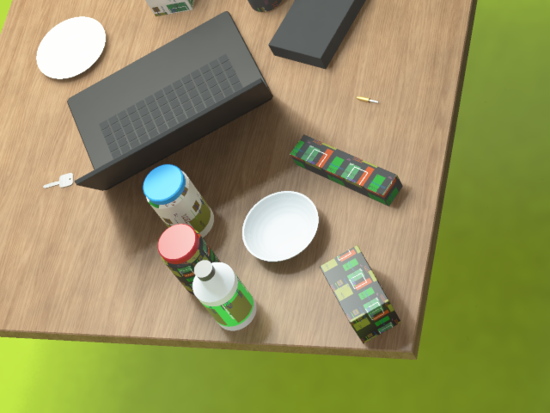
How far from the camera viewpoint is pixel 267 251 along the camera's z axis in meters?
2.345

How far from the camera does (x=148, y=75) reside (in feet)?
8.606

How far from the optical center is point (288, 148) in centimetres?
244.8

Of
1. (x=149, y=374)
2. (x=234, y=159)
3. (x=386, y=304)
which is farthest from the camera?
(x=149, y=374)

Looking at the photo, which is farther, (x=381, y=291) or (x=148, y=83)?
(x=148, y=83)

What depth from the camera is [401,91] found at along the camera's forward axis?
2.430 m

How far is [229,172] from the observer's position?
2463mm

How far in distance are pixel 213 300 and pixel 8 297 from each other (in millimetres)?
455

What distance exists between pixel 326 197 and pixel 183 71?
409 millimetres

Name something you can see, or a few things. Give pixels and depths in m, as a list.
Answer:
- laptop (167, 101): 2.576 m
- bottle (223, 295): 2.213 m

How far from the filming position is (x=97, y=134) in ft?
8.499

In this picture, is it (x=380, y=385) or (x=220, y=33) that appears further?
(x=380, y=385)

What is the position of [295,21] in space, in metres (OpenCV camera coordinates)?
(0.036, -0.328, 2.544)

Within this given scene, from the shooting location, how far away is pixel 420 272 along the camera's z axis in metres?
2.240

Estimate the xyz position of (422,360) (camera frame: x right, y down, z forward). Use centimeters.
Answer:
(30.4, 31.6, 295.9)

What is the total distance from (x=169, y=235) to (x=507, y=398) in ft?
3.006

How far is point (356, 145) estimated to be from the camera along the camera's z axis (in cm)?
240.4

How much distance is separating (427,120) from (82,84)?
686 mm
